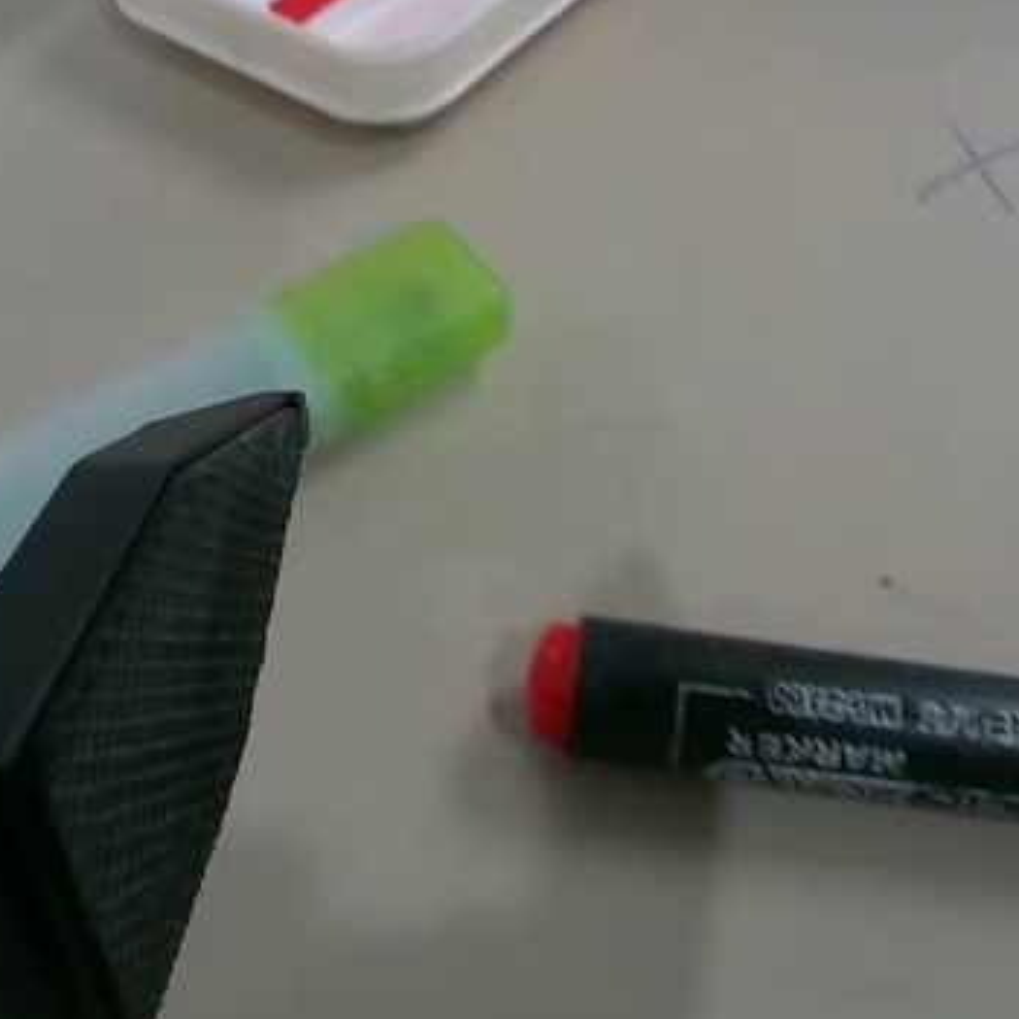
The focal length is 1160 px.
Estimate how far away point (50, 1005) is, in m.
0.06
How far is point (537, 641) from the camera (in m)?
0.18
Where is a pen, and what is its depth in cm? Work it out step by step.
Position in the image: (857, 720)
Edges: (838, 794), (857, 656)
Apparent size = √((857 - 838)² + (794 - 656)²) = 139 px
Actual size ≈ 1.9 cm
Distance from the camera = focal length · actual size / apparent size = 1160 · 1.9 / 139 = 15.9 cm
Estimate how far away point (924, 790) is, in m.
0.16
